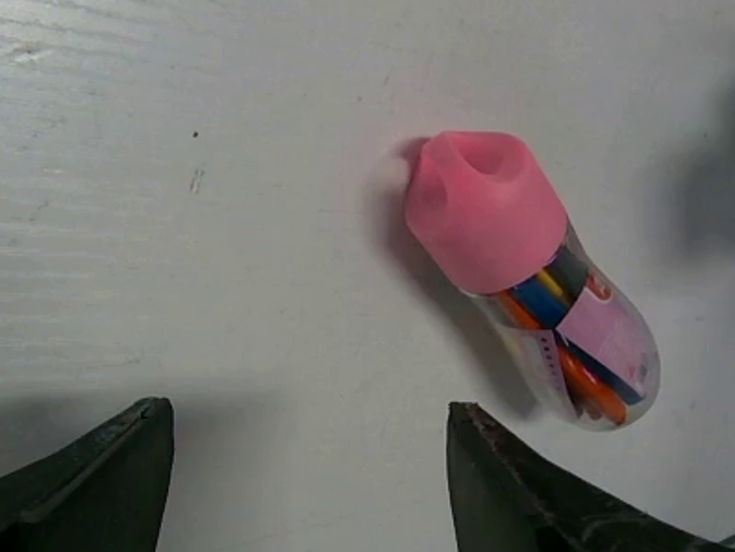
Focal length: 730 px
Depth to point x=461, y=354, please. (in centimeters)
I'd say 27 cm.
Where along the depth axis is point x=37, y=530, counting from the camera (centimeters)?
Estimated at 8 cm.
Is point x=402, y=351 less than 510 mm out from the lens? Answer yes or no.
Yes
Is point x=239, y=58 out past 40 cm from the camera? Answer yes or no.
No
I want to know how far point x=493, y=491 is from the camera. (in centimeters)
Close to 10 cm.
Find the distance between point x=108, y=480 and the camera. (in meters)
Looks like 0.10 m.
